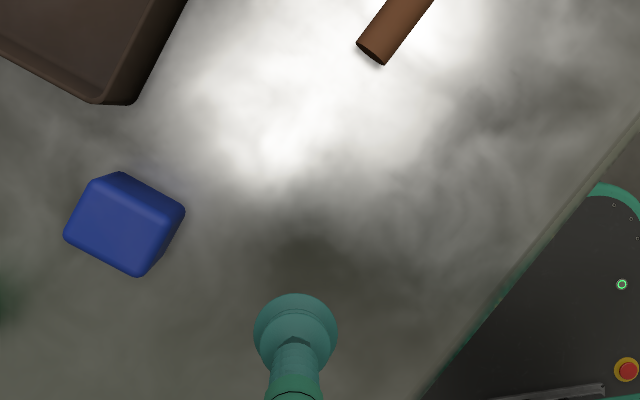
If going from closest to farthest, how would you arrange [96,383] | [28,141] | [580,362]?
[28,141] → [96,383] → [580,362]

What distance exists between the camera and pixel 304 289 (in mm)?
368

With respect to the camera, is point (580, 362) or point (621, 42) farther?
point (580, 362)

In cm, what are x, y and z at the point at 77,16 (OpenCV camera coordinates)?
(-13.9, -10.5, 33.2)

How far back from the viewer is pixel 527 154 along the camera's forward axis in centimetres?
36.2

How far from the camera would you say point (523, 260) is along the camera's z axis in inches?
14.68

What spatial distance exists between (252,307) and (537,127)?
211 mm

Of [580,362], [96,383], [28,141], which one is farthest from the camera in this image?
[580,362]

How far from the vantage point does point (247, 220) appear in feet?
1.182

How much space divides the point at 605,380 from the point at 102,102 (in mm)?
1082

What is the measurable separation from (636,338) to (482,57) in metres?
0.927

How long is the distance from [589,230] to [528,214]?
0.750m

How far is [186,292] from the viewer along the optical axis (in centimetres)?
36.5

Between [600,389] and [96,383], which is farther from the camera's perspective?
[600,389]

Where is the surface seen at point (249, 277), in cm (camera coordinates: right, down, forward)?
(-4.5, 4.9, 36.6)

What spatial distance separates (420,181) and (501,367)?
0.816m

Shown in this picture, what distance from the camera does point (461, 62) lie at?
1.153ft

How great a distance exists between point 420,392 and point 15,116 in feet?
1.010

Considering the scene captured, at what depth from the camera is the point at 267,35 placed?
0.344 metres

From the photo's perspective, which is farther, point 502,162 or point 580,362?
point 580,362

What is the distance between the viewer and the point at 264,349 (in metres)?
0.211

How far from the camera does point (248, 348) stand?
1.222 ft

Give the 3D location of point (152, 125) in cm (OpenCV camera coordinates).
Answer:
(-10.1, -4.5, 34.9)
